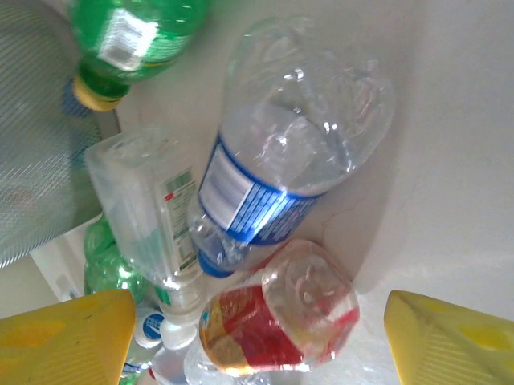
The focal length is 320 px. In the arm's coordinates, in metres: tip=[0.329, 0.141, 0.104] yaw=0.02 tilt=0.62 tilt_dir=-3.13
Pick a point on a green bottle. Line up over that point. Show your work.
Green bottle: at (129, 40)
Going straight down, the gripper lands at: (363, 196)
Offset right in the picture ≈ -0.101 m
Offset up in the picture ≈ 0.071 m
Picture right, in the arm's axes = (cos(yaw), sin(yaw)) = (cos(0.02), sin(0.02)) = (1.000, 0.020)
Picture up, in the arm's axes = (-sin(yaw), cos(yaw)) = (-0.020, 1.000)
Move = offset right × picture right + offset up × picture up = -0.101 × (1.000, 0.020) + 0.071 × (-0.020, 1.000) = (-0.102, 0.069) m
Goal = tip + move = (0.329, 0.141) + (-0.102, 0.069) = (0.227, 0.210) m
Length of the move = √((-0.102)² + 0.069²) = 0.123 m
Lined up before the move (within 0.02 m)? 0.123 ≥ 0.02, so no
